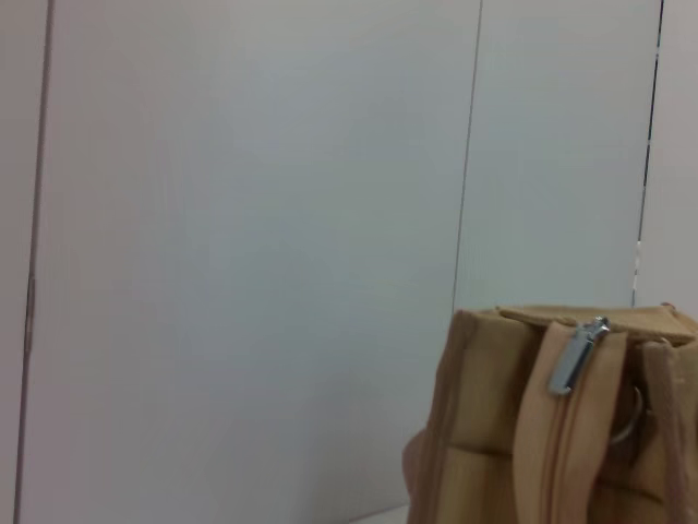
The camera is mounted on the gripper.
The spot at column 646, row 202 is at a depth of 93 cm.
The range from the camera to the spot at column 580, row 286 is 84 cm.
The spot at column 470, row 30 and the spot at column 106, row 389 differ in depth, and the closer of them is the spot at column 106, row 389.
